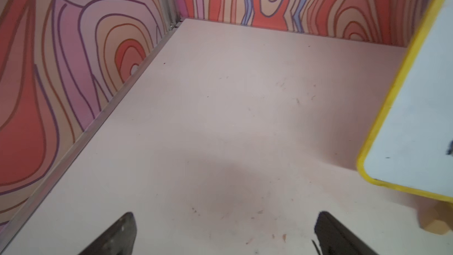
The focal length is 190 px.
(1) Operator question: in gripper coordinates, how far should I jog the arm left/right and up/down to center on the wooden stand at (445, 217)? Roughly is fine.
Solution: right 21cm, then down 7cm
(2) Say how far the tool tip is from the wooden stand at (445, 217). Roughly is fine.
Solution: 23cm
